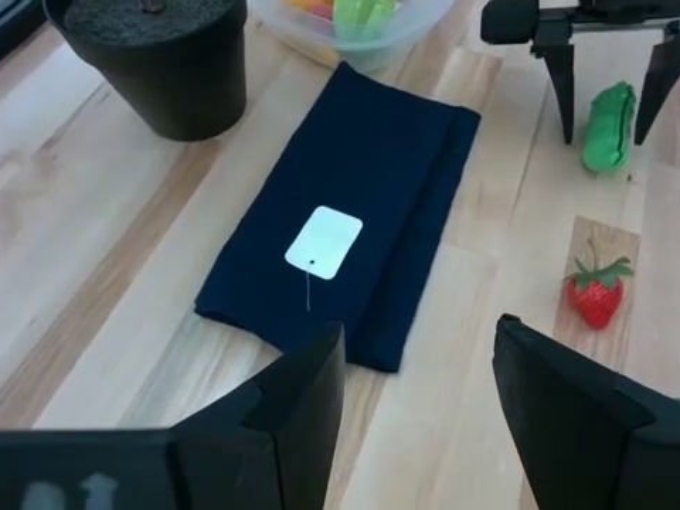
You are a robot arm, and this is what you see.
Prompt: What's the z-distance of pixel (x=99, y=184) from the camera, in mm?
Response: 347 mm

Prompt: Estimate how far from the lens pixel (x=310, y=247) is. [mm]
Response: 301 mm

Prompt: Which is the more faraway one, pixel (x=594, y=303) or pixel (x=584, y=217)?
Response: Pixel (x=584, y=217)

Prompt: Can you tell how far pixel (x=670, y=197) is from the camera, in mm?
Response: 322 mm

